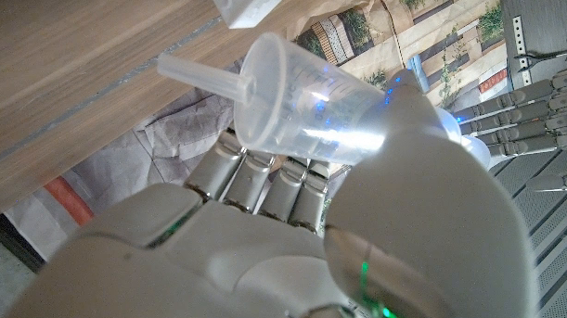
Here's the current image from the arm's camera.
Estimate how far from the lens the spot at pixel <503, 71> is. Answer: 791 mm
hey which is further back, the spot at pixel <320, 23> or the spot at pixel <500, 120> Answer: the spot at pixel <320, 23>
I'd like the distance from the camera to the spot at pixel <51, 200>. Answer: 488 mm
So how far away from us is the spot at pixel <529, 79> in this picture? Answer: 1539 mm
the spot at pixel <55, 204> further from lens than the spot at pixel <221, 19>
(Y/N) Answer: Y
